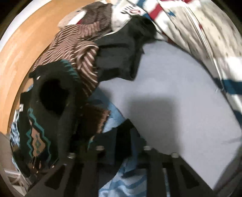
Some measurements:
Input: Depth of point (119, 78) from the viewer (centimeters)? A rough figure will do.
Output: From the lens, point (119, 78) is about 22 cm away.
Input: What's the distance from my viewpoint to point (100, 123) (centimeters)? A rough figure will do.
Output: The z-distance from the camera to point (100, 123) is 18 cm.
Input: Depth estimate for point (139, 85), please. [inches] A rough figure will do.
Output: From the lens, point (139, 85) is about 8 in away.
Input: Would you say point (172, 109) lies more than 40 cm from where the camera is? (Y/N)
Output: N
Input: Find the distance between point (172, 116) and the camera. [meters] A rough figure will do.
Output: From the viewpoint of this photo, point (172, 116) is 0.16 m away.
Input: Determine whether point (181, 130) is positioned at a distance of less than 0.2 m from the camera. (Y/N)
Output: Y
